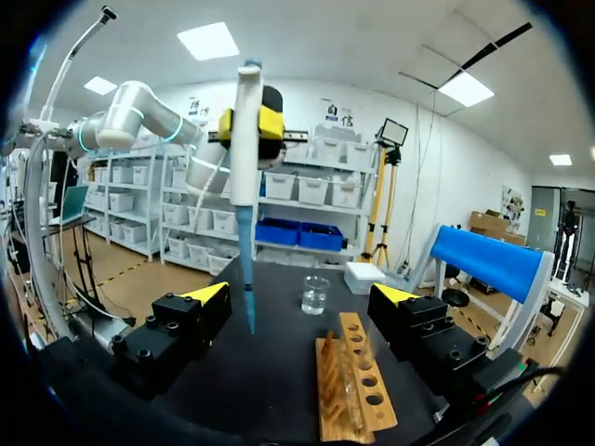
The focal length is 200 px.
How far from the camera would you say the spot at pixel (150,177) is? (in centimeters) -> about 180.8 centimeters
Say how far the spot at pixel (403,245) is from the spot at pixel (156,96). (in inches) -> about 183.1 inches
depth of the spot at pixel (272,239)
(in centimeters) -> about 186.1 centimeters
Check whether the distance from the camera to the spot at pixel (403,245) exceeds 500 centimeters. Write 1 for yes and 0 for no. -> 0
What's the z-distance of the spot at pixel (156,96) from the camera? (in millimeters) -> about 2206 millimeters
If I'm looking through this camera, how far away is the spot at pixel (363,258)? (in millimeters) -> about 1812 millimeters
